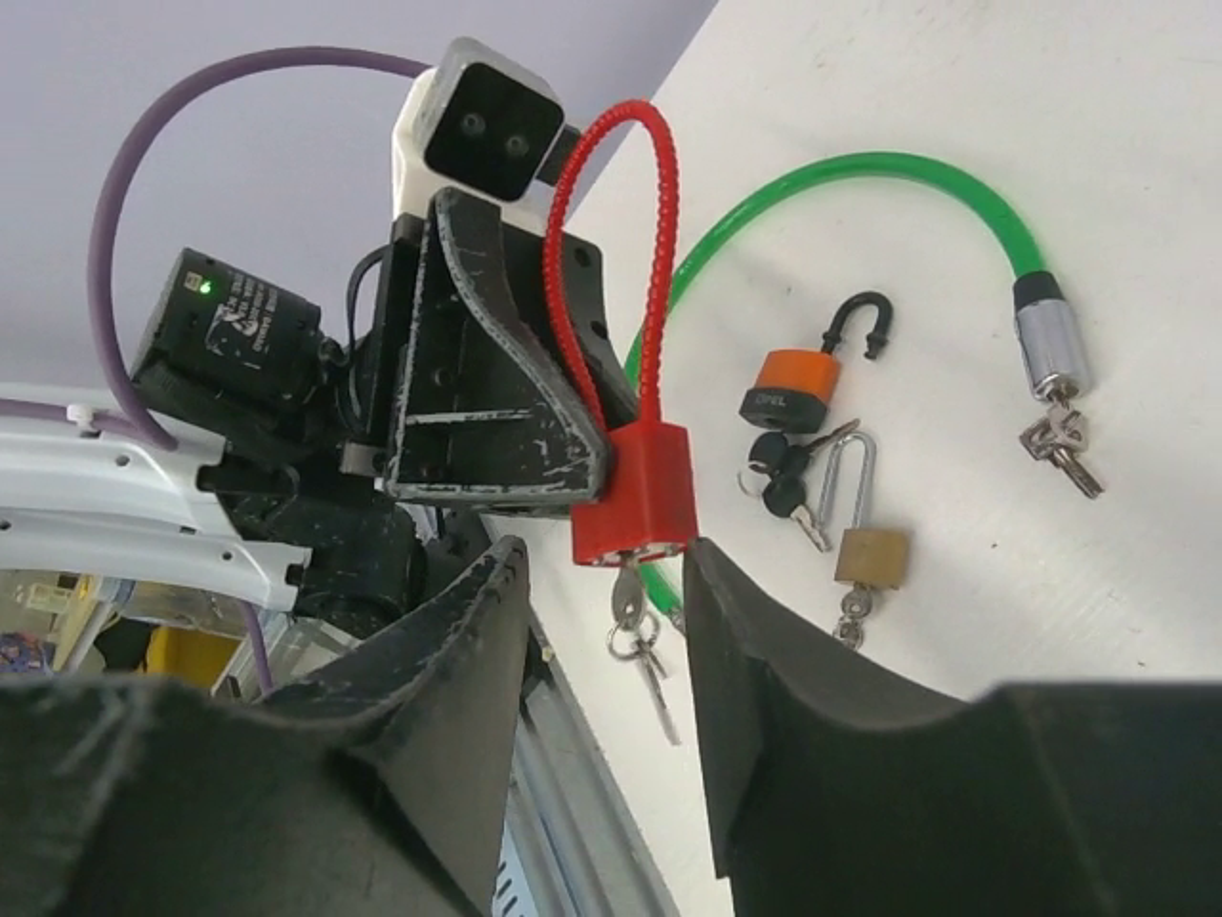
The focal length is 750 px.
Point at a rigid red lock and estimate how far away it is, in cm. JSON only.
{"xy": [642, 520], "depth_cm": 17.2}
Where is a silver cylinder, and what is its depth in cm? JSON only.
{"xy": [1051, 339], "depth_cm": 30.4}
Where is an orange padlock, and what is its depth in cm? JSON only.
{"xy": [791, 392], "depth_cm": 39.0}
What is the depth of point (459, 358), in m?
0.24
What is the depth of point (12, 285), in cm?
60.3
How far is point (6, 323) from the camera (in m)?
0.62
